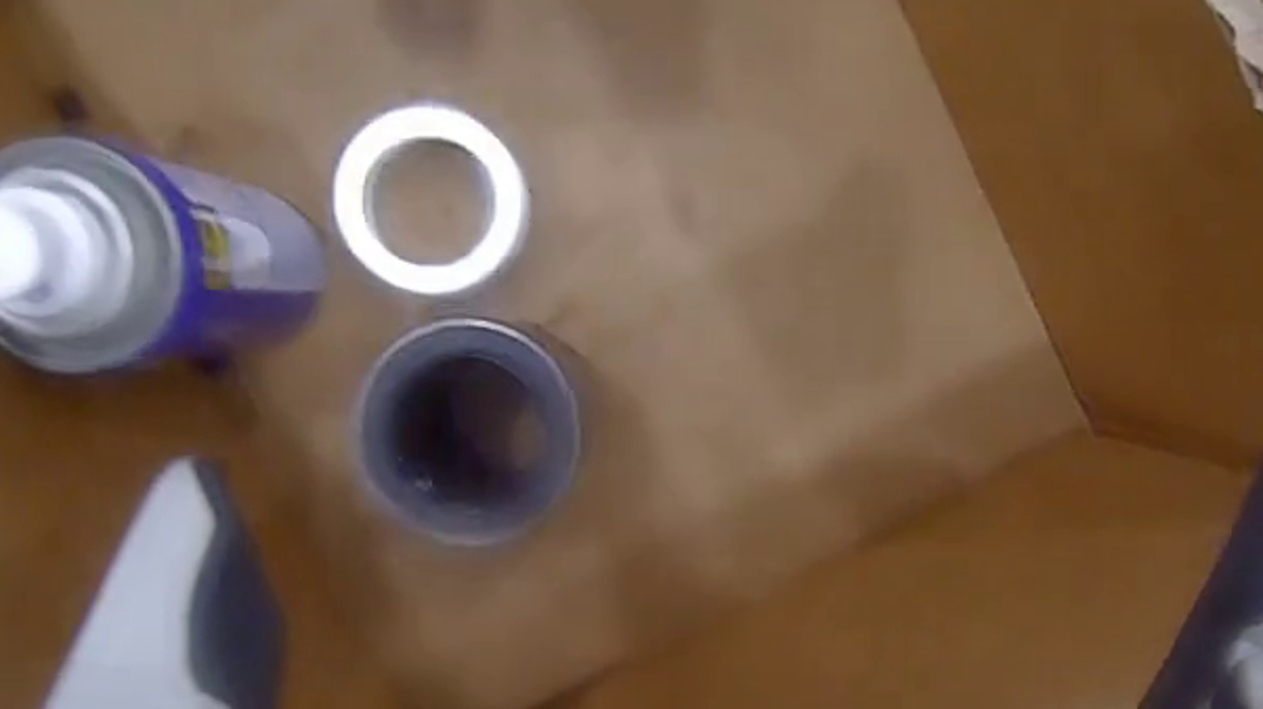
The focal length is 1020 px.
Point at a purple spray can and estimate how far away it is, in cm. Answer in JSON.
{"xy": [129, 254], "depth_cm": 18.8}
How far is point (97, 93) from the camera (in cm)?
27.2
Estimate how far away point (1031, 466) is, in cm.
29.2
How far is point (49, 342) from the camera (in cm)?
19.0
